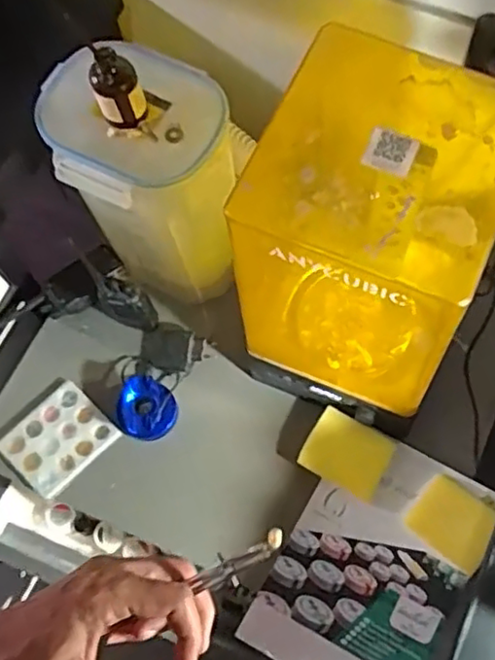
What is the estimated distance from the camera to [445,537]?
0.717 metres

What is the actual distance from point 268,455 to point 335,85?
445mm

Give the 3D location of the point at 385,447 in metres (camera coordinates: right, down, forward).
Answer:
(0.170, 0.145, 0.757)

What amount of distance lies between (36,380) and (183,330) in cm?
21.5

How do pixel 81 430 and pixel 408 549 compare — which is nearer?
pixel 408 549

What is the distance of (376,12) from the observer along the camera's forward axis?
2.597 ft

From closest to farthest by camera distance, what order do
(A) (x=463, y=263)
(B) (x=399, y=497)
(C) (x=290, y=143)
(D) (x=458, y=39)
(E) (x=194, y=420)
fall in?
1. (A) (x=463, y=263)
2. (C) (x=290, y=143)
3. (D) (x=458, y=39)
4. (B) (x=399, y=497)
5. (E) (x=194, y=420)

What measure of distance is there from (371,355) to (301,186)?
11.54 inches

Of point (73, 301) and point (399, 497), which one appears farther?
point (73, 301)

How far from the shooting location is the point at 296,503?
77.5 centimetres

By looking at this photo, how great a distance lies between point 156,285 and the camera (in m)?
0.864

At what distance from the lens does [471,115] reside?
51.9cm

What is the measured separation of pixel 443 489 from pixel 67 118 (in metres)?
0.573

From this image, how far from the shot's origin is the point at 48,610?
1.150ft

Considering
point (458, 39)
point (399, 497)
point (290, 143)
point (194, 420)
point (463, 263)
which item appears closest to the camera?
point (463, 263)

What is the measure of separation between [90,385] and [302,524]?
1.076ft

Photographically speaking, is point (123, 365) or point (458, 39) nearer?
point (458, 39)

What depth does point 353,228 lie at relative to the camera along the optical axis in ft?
1.599

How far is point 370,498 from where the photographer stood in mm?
745

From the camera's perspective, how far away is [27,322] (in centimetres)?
88.7

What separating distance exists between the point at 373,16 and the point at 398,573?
668 millimetres

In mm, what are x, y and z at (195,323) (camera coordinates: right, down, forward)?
(-68, -6, 896)

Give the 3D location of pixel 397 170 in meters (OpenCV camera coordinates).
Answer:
(0.120, -0.125, 0.508)
